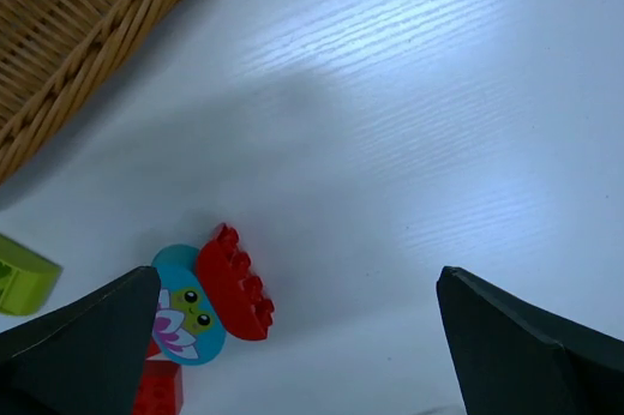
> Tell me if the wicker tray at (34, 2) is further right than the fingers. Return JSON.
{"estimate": false}
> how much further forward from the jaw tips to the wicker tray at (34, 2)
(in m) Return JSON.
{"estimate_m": 0.152}
